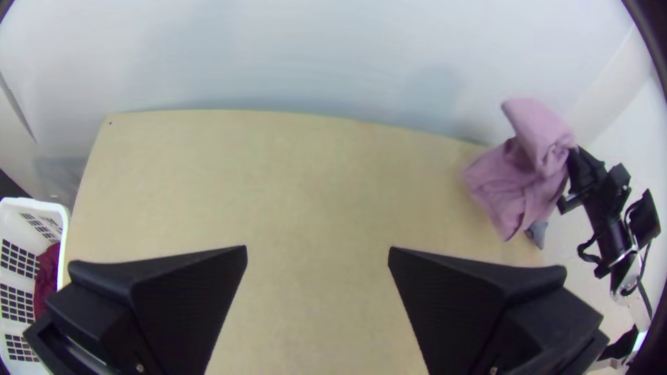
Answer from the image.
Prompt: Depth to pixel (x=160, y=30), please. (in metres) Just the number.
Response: 0.26

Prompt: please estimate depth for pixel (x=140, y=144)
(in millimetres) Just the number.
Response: 358

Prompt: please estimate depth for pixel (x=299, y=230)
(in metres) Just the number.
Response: 0.37

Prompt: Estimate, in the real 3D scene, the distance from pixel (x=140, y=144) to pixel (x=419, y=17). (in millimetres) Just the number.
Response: 562

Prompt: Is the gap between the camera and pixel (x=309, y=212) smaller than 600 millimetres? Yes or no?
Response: Yes

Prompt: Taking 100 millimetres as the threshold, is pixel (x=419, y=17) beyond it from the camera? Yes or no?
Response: Yes

